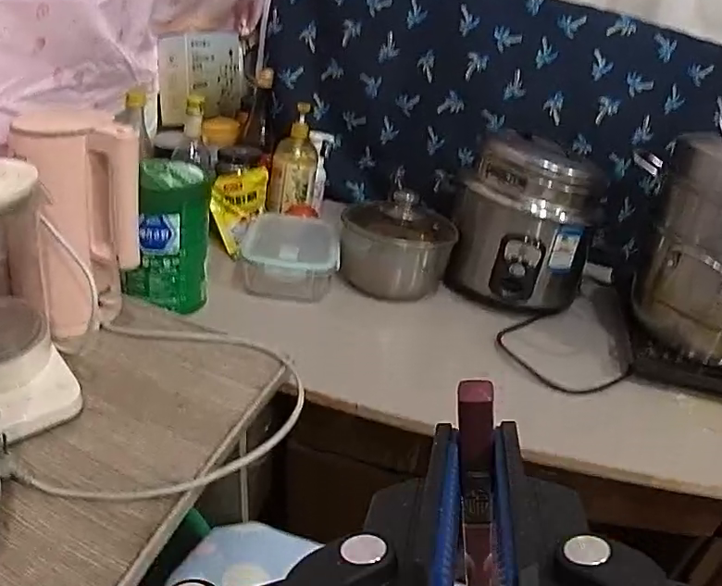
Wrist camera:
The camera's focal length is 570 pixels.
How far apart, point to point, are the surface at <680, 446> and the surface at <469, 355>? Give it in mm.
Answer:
~314 millimeters
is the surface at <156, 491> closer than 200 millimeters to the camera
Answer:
No
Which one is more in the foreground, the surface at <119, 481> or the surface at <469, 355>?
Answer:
The surface at <119, 481>
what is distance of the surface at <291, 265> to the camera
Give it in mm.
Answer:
~804 millimeters
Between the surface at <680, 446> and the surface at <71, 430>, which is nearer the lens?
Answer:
The surface at <71, 430>
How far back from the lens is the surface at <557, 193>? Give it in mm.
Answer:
~817 millimeters
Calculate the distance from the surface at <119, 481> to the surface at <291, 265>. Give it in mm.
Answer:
~423 millimeters
